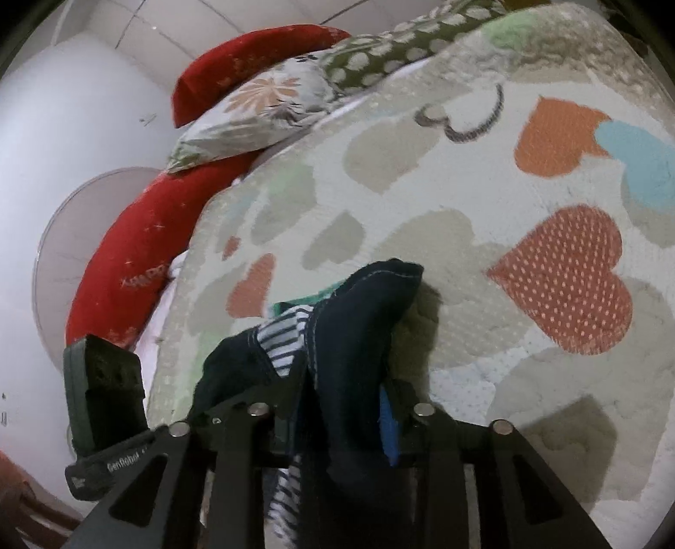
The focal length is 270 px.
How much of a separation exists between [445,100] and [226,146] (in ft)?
1.59

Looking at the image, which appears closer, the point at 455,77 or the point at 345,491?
the point at 345,491

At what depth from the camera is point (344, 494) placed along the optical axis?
84 millimetres

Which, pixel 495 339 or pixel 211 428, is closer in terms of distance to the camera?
pixel 211 428

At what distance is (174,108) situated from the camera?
0.48 metres

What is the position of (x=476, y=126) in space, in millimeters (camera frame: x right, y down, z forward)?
(130, -142, 197)

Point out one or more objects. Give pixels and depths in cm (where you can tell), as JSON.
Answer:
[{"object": "pants", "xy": [357, 333], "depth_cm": 11.2}, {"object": "floral pillow", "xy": [263, 108], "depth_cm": 47.0}, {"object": "spotted pillow", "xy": [383, 57]}]

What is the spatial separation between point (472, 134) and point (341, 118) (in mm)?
275

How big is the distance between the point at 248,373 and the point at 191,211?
1.928ft

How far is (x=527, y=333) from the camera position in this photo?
109mm

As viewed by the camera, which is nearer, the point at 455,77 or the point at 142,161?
the point at 455,77

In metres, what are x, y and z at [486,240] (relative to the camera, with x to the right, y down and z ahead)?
(0.095, -0.023, 0.148)

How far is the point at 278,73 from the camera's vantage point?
1.705 ft

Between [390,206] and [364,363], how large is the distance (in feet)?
0.50

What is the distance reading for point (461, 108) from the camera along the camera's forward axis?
0.22 meters

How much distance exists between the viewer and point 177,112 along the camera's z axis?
491 mm

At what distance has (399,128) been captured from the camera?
0.26 meters

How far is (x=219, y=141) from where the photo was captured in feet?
1.67
